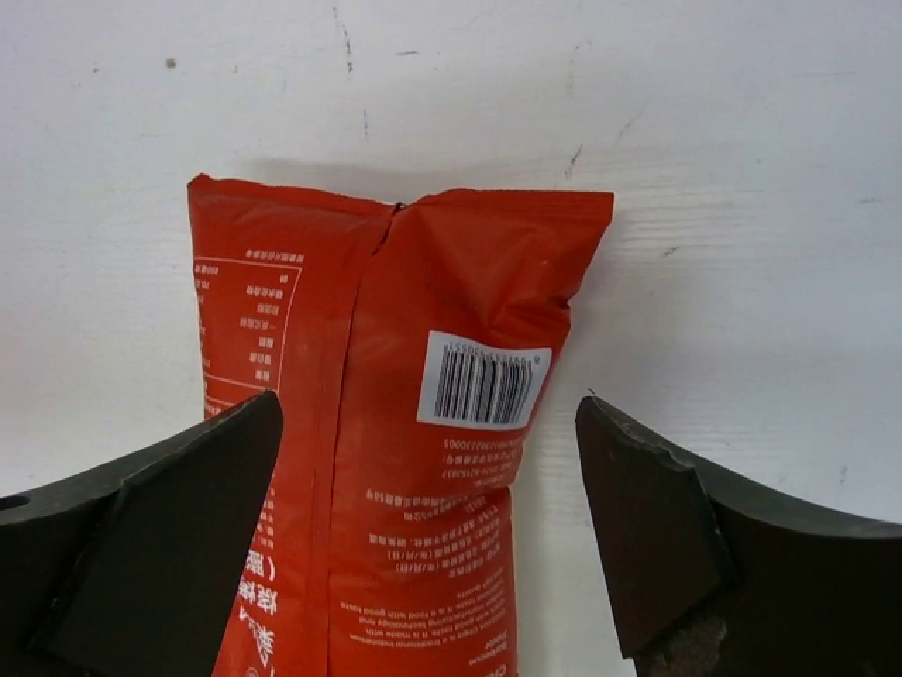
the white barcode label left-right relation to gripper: right
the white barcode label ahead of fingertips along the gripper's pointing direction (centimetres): 3.5
